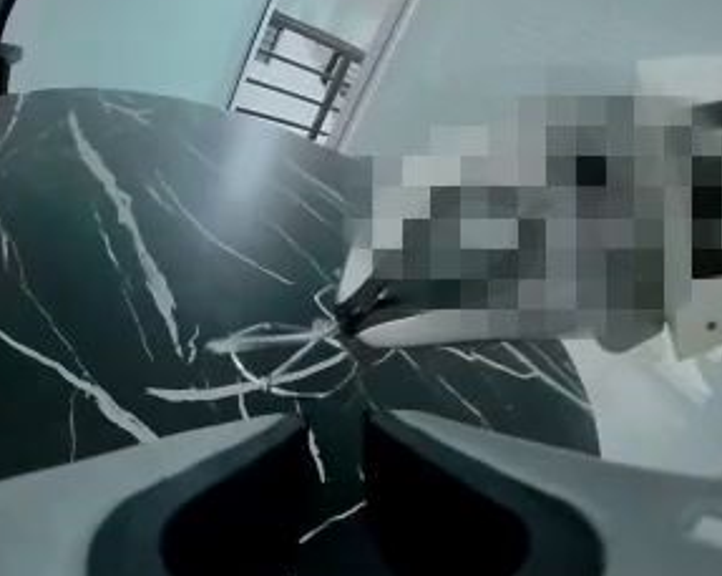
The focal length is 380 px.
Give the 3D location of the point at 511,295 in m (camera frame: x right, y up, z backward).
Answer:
(0.061, -0.004, -0.149)

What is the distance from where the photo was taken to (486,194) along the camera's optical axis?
0.465ft

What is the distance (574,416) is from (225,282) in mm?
371

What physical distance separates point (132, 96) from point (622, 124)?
25.31 inches

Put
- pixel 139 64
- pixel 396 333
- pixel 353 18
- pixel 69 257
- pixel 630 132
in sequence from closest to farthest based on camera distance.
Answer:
pixel 630 132 < pixel 396 333 < pixel 69 257 < pixel 139 64 < pixel 353 18

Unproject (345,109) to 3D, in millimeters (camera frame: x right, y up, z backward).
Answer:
(-40, 514, -1009)

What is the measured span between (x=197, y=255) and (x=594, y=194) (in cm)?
28.2

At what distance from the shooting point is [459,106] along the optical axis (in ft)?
2.517

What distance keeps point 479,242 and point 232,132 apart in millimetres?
545

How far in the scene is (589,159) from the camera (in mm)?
111

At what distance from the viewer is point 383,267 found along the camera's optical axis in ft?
0.520

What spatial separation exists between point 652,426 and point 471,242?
1.866ft

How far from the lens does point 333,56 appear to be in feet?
7.104

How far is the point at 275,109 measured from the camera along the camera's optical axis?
2.226 m

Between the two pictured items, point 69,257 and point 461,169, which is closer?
point 461,169

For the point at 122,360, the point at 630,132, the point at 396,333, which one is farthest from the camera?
the point at 122,360

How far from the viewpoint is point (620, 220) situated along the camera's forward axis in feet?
0.381

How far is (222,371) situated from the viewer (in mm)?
228

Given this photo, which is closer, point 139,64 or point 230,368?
point 230,368

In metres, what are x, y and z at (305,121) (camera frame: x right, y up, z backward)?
(-0.378, 1.144, -2.420)

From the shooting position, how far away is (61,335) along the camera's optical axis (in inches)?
7.16

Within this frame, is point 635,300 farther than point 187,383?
No

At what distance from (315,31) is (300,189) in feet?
6.731
